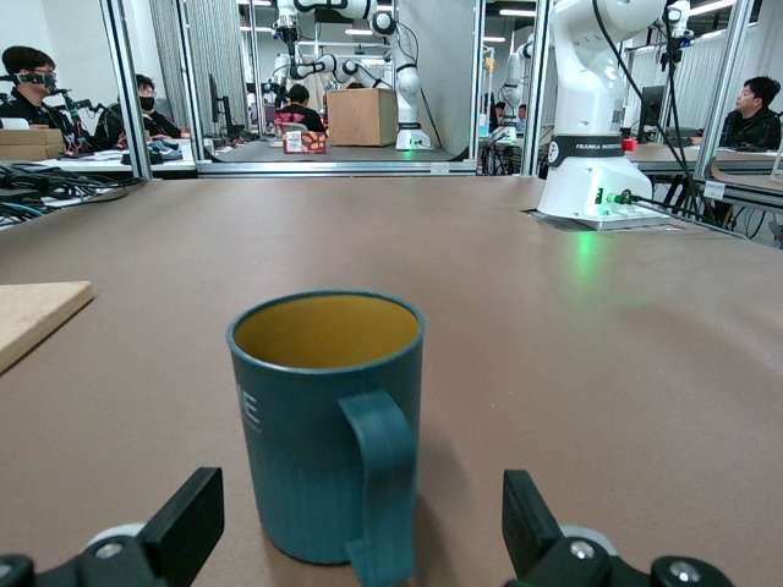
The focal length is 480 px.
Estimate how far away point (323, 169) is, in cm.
186.7
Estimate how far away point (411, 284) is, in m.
0.538
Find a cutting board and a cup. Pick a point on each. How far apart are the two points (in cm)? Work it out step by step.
Cutting board: at (33, 308), depth ≈ 41.5 cm
Cup: at (291, 369), depth ≈ 16.2 cm
Gap in the image plane ≈ 28.5 cm
Depth gap = 41.5 - 16.2 = 25.3 cm
Total distance = sqrt(gap in the image plane^2 + depth gap^2) = sqrt(28.5^2 + 25.3^2) = 38.1 cm
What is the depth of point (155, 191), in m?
1.183
